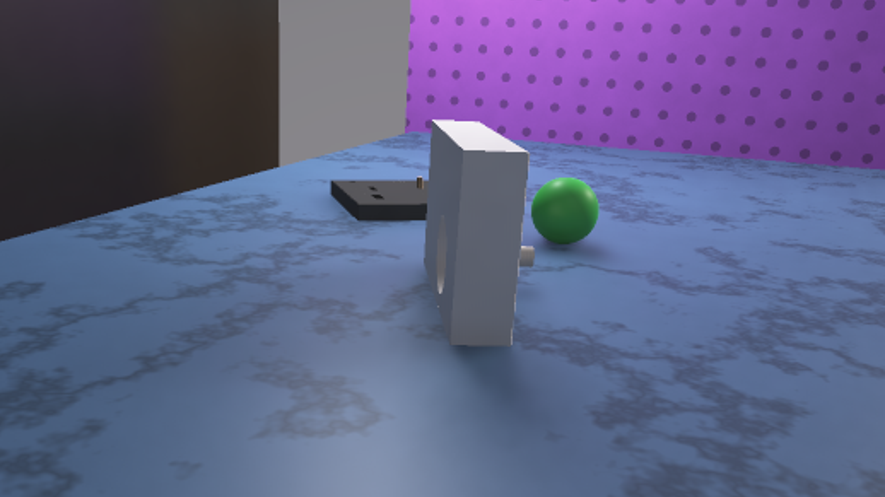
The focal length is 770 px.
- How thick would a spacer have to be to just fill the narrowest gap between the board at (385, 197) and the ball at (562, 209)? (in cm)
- 5.9 cm.
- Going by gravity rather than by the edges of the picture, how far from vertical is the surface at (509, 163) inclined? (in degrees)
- 0°.
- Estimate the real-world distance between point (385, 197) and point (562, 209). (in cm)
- 14.3 cm.
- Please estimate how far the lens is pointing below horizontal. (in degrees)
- 14°.
